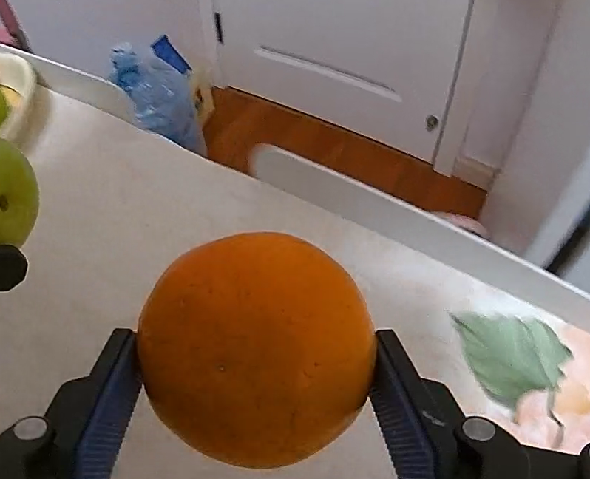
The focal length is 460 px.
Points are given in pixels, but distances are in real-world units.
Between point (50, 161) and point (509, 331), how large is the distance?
315 mm

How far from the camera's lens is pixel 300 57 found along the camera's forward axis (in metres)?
1.265

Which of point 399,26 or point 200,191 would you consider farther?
point 399,26

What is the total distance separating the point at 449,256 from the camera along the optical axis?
22.8 centimetres

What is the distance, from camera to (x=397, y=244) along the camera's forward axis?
242 mm

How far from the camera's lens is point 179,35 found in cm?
126.9

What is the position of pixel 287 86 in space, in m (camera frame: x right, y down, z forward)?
(-0.019, -0.484, 1.388)

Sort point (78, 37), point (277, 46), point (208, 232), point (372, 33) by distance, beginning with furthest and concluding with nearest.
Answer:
point (277, 46) > point (372, 33) > point (78, 37) > point (208, 232)

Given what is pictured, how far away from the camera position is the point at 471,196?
4.091ft

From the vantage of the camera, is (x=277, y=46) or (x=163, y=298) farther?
(x=277, y=46)

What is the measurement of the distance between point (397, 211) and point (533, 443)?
0.138m

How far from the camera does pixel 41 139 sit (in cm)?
30.6

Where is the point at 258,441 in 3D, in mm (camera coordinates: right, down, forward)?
(-8, 47, 98)

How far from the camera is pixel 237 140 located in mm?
1372

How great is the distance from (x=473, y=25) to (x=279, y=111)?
715mm

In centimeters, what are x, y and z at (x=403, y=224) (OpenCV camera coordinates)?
(5.6, -0.8, 23.0)

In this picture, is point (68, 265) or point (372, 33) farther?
point (372, 33)

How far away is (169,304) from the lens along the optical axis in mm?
103

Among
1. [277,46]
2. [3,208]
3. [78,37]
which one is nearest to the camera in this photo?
[3,208]

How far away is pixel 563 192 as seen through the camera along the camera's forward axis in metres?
0.249

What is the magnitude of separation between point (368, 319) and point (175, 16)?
1.352 metres

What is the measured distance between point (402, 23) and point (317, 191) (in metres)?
0.945

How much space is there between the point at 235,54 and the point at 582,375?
1.404 metres
